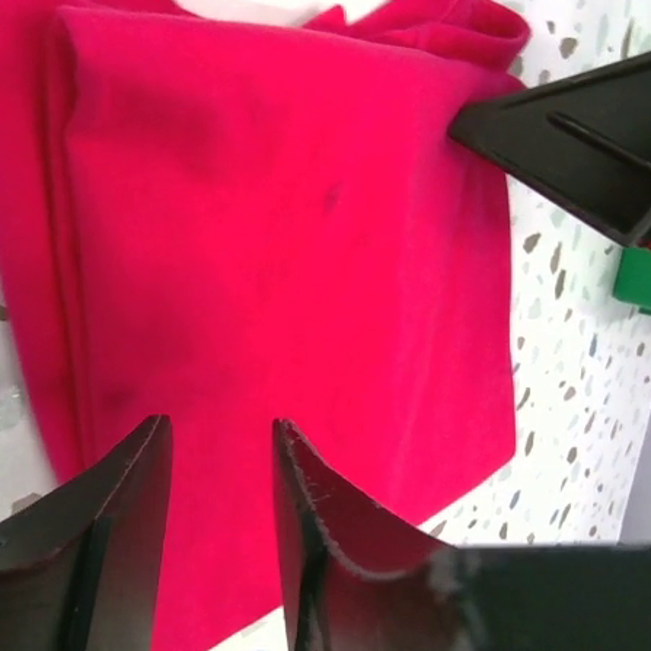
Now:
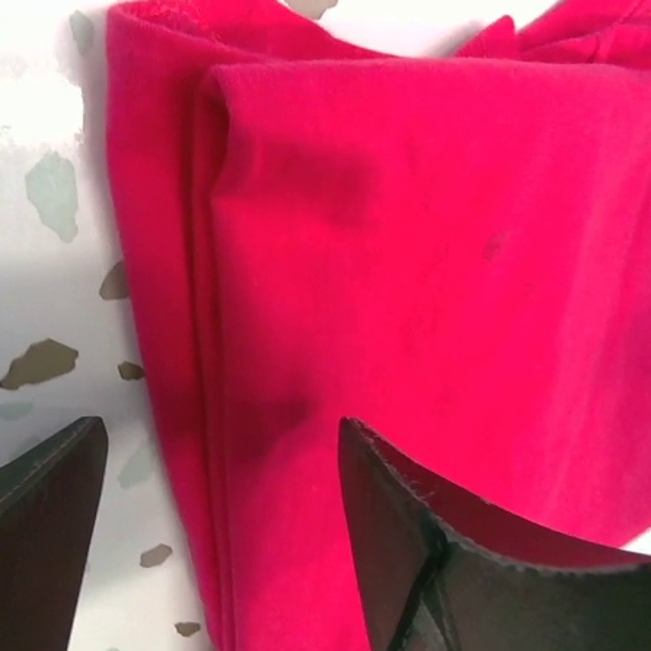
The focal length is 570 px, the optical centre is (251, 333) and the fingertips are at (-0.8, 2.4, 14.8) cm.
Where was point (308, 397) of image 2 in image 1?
[168, 333]
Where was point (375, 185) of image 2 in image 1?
[220, 134]
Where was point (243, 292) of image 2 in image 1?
[100, 227]
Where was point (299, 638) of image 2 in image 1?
[181, 588]
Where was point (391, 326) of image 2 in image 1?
[243, 270]
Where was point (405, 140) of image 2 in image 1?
[243, 92]
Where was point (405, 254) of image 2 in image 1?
[252, 201]
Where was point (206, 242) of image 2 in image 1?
[61, 179]
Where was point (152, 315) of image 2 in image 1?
[14, 257]
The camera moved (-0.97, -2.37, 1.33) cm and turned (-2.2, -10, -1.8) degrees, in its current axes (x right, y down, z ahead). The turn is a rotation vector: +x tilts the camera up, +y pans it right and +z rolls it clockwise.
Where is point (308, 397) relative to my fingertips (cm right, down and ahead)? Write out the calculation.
Same point in image 1: (168, 333)
Lens distortion: small
Without the rotation = (168, 333) rotated by (2.2, 10, 1.8) degrees = (268, 310)
Shift in y = 310 − 397 = -87 px
Pixels from centre = 310 − 333 = -23 px
Depth = (focal length × move down − pixels from centre × move ahead) / shift = (570 × (-2.37) − (-23) × 1.33) / (-87) = (-1350.9 − (-30.59)) / (-87) = -1320.31 / (-87) = 15.2 cm
Right of the camera = (x − centre x) × depth / focal length = (308 − 251) × 15.2 / 570 = 1.5 cm
Down from the camera = (y − centre y) × depth / focal length = (397 − 333) × 15.2 / 570 = 1.7 cm
From the fingertips = (right, down, depth) − fingertips = (1.5, 1.7, 15.2) − (-0.8, 2.4, 14.8) = (2.3, -0.7, 0.4) cm
Would the fingertips close on that exact spot? maybe
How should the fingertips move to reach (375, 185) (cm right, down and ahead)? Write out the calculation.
Same point in image 1: (220, 134)
Lens distortion: small
Without the rotation = (220, 134) rotated by (2.2, 10, 1.8) degrees = (327, 108)
Shift in y = 108 − 185 = -77 px
Pixels from centre = 108 − 333 = -225 px
Depth = (focal length × move down − pixels from centre × move ahead) / shift = (570 × (-2.37) − (-225) × 1.33) / (-77) = (-1350.9 − (-299.25)) / (-77) = -1051.65 / (-77) = 13.7 cm
Right of the camera = (x − centre x) × depth / focal length = (375 − 251) × 13.7 / 570 = 3.0 cm
Down from the camera = (y − centre y) × depth / focal length = (185 − 333) × 13.7 / 570 = -3.6 cm
From the fingertips = (right, down, depth) − fingertips = (3.0, -3.6, 13.7) − (-0.8, 2.4, 14.8) = (3.8, -6.0, -1.1) cm
Would the fingertips close on that exact spot? no
